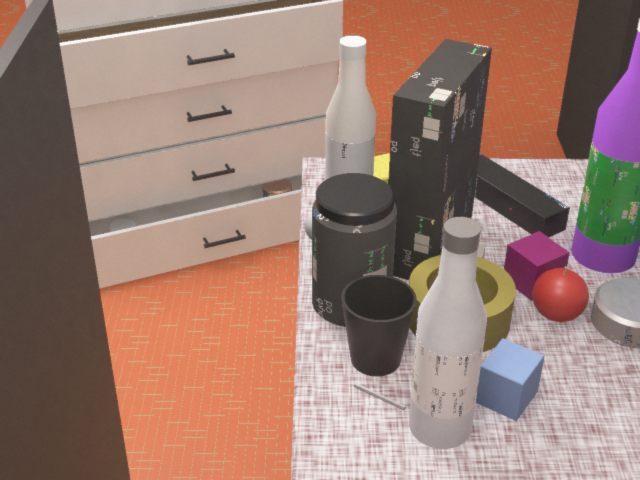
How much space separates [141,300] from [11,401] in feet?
3.890

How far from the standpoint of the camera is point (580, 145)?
8.608 feet

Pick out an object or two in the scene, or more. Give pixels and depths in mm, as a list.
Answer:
- box (519, 199): 1180 mm
- cup (377, 337): 932 mm

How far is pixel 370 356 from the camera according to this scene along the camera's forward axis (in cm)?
95.3

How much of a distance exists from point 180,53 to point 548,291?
4.058 feet

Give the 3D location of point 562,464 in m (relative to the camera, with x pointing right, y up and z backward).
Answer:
(0.223, -0.206, -0.880)

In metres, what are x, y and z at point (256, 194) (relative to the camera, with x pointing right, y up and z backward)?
(-0.165, 0.118, -2.488)

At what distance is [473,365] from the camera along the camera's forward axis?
33.17 inches

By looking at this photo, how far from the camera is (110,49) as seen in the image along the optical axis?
77.45 inches

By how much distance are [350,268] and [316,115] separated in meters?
1.370

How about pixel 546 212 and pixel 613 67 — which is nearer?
pixel 546 212

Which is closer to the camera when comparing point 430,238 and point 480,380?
point 480,380

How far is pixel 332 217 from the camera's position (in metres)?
0.958

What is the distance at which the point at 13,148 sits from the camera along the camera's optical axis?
106.0 centimetres

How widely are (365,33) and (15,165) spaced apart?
2580 mm

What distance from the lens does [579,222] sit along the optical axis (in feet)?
3.657

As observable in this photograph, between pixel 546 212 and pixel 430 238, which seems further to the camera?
pixel 546 212

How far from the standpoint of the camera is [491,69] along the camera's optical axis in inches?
128.56
